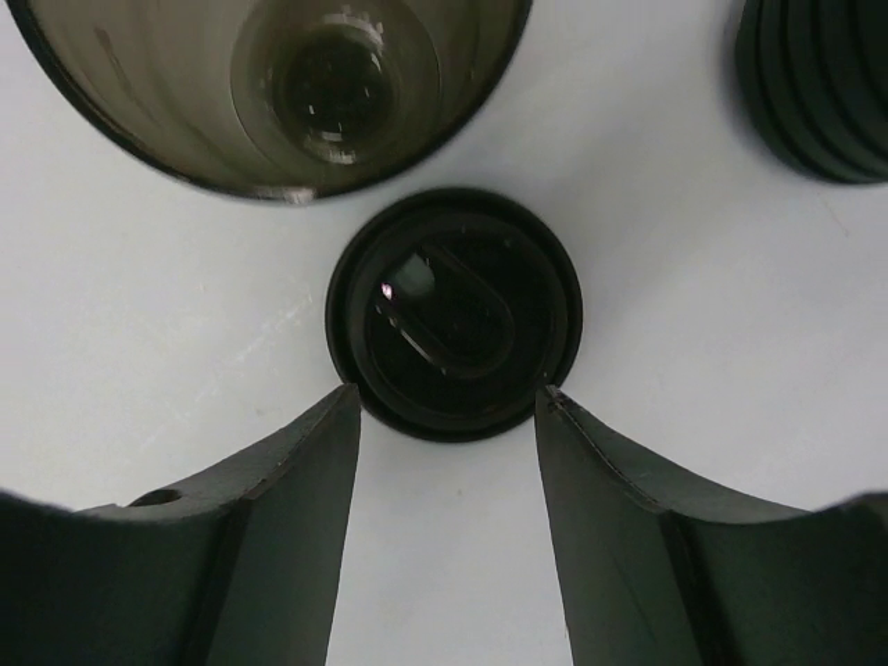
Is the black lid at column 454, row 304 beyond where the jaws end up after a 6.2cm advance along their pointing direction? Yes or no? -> No.
